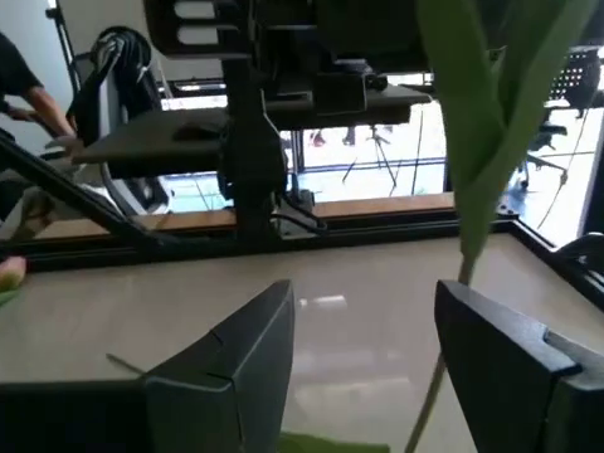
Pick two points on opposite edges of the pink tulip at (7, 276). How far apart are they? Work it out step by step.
Actual size: about 3.9 cm
Opposite edges: (7, 258), (7, 290)
Apparent size = 290 - 258 = 32 px
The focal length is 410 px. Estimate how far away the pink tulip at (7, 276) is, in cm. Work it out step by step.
Distance from the camera = focal length * actual size / apparent size = 410 * 3.9 / 32 = 50.0 cm
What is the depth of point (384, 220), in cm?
63.2
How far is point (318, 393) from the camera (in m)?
0.338
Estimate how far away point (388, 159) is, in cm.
366.9
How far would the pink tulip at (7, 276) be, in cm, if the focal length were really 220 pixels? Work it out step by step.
Distance from the camera = focal length * actual size / apparent size = 220 * 3.9 / 32 = 26.8 cm
